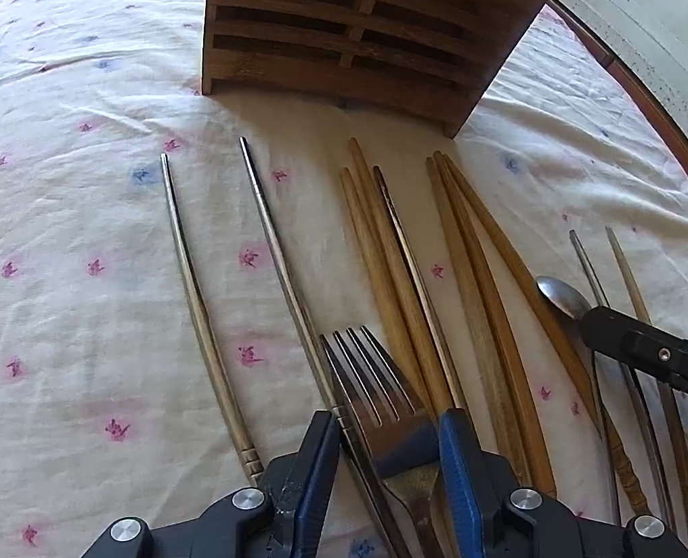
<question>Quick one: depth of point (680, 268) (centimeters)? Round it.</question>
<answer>24 cm.</answer>
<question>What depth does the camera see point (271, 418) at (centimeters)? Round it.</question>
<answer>12 cm.</answer>
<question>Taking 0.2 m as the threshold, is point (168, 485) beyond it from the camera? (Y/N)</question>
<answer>N.</answer>
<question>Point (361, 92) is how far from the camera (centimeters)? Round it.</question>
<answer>20 cm.</answer>
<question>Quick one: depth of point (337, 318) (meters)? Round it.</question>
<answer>0.15 m.</answer>
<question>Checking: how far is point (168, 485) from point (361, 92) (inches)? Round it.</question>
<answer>8 in.</answer>
